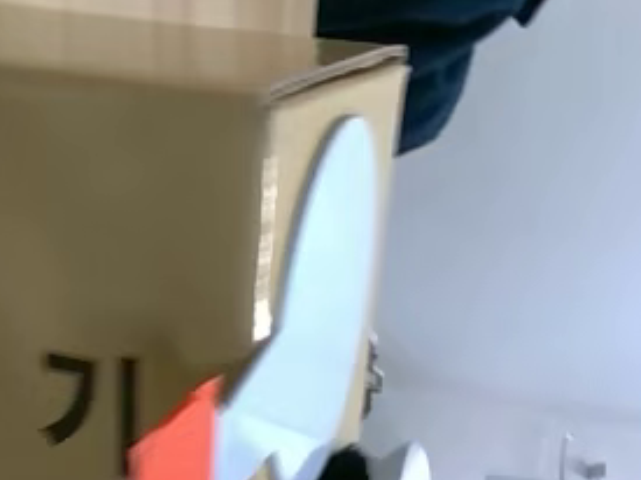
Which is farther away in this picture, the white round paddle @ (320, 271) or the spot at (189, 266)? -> The white round paddle @ (320, 271) is more distant.
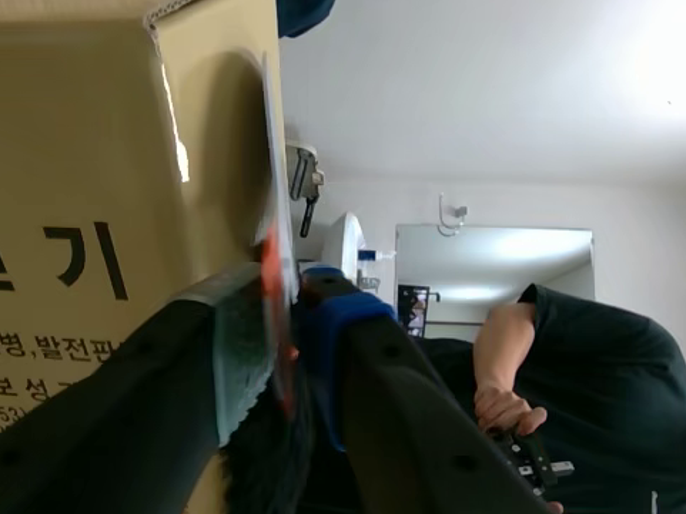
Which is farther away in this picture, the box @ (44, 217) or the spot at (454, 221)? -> The spot at (454, 221) is more distant.
